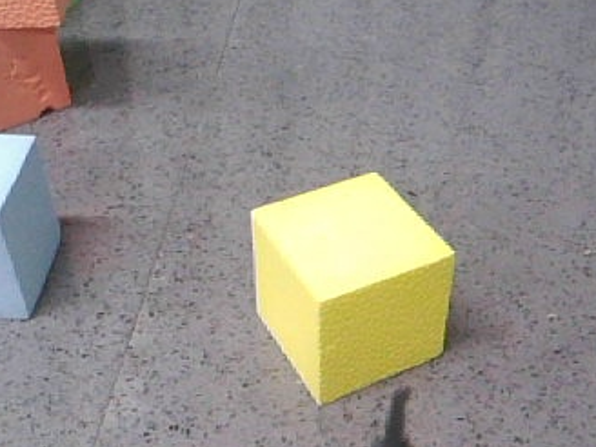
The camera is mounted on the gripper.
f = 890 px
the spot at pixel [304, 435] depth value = 35.0 cm
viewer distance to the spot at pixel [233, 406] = 36.3 cm
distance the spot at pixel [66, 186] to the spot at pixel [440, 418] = 24.1 cm
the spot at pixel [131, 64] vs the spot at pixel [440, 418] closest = The spot at pixel [440, 418]
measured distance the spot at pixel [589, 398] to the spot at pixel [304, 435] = 11.9 cm
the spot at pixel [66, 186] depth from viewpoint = 48.3 cm
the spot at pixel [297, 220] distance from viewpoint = 36.0 cm
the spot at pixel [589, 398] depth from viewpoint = 36.1 cm
